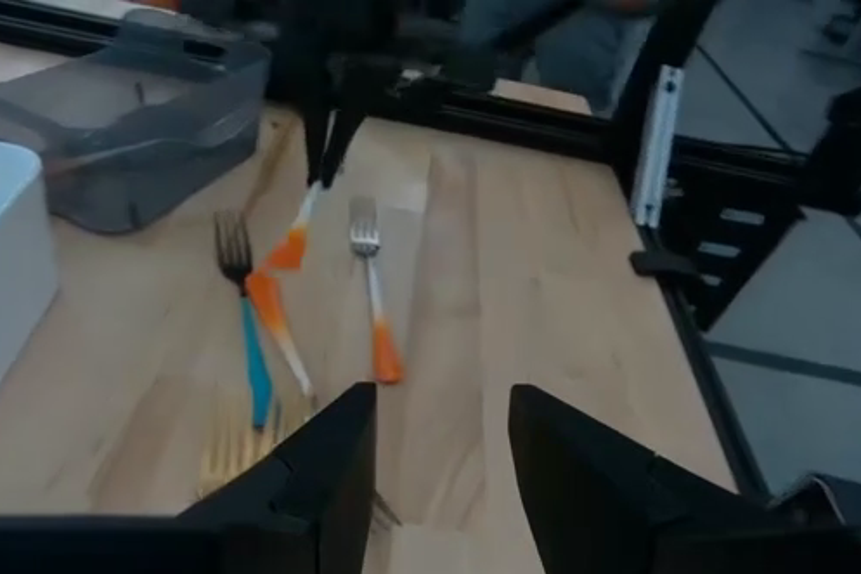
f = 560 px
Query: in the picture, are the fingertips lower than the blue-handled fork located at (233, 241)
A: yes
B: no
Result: A
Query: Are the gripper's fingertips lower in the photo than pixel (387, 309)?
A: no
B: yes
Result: B
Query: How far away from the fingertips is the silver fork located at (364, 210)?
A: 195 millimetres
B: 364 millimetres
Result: B
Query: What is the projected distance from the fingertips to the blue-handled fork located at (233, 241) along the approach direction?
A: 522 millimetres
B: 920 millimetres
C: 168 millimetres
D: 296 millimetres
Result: D
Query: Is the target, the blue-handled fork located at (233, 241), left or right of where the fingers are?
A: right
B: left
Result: B
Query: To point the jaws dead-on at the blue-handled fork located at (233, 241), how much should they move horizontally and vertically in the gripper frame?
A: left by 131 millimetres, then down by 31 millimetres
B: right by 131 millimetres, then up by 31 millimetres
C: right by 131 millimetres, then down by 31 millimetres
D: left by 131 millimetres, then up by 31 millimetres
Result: A
